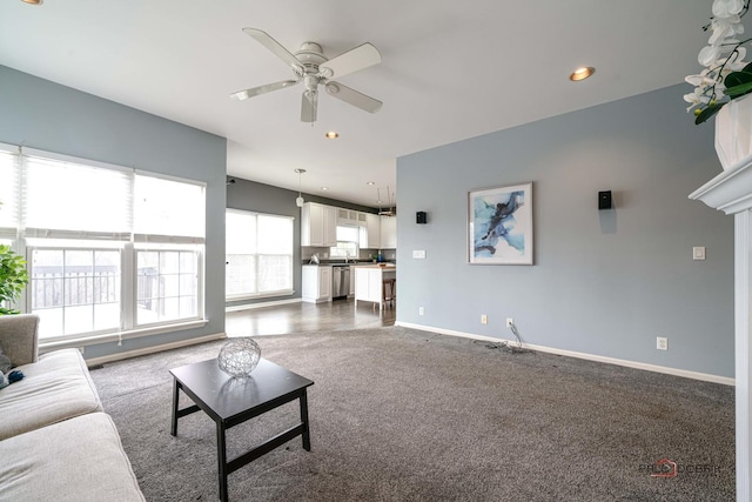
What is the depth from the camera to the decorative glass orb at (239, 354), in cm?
168.4
